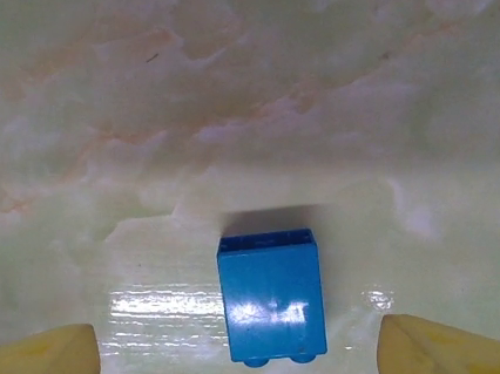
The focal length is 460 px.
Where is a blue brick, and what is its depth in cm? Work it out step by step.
Location: (270, 297)
Opposite edges: (265, 233), (279, 357)
Span in the image = sqrt((279 - 265)^2 + (357 - 233)^2) = 125 px
True span: about 4.1 cm
Distance from the camera = focal length * true span / span in the image = 460 * 4.1 / 125 = 15.1 cm
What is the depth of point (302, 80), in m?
0.149
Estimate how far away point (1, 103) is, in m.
0.156
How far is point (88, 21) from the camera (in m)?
0.150
